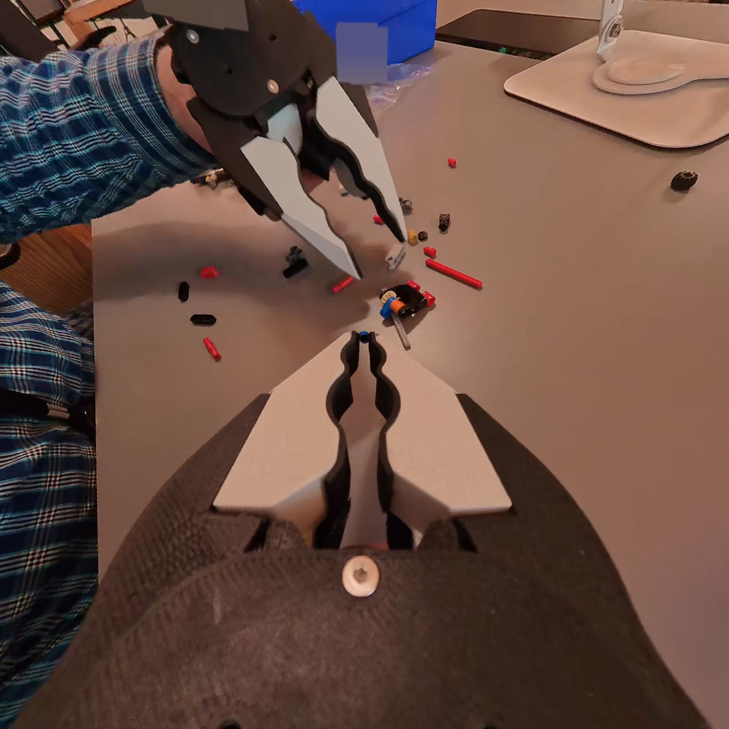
The camera's distance to pixel (161,191) is greater than its distance to pixel (317,448) by 34 centimetres.
The camera is separated from pixel (475,426) by 8 centimetres.
The depth of pixel (627,18) is 38 centimetres.
The distance between the camera and pixel (532,234) comes out to 23 centimetres.
